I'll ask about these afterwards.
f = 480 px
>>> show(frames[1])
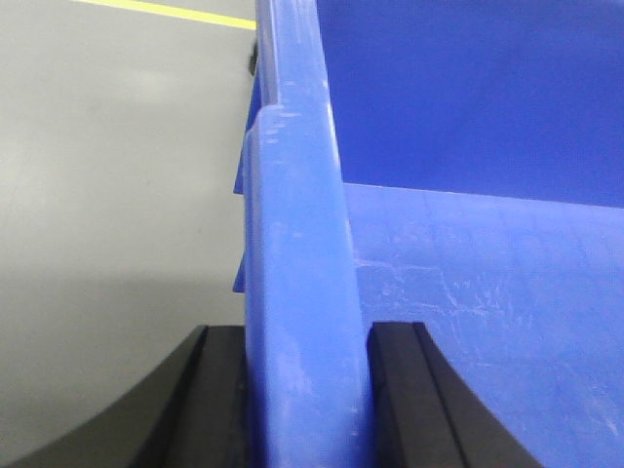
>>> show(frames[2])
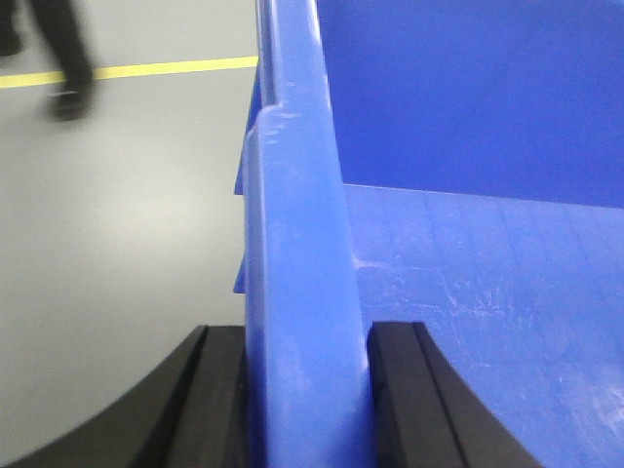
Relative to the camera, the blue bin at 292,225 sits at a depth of 12cm.
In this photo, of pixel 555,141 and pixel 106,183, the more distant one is pixel 106,183.
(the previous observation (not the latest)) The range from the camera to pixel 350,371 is 9cm.
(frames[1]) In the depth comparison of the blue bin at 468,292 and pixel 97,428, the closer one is pixel 97,428.
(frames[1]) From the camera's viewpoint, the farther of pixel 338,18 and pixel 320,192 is pixel 338,18.
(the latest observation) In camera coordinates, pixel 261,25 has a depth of 18cm.
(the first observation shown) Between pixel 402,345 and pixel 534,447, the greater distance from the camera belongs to pixel 534,447.
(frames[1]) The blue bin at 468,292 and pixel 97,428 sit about 28cm from each other.
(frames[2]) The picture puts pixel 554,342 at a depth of 31cm.
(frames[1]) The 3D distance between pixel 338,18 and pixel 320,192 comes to 15cm.
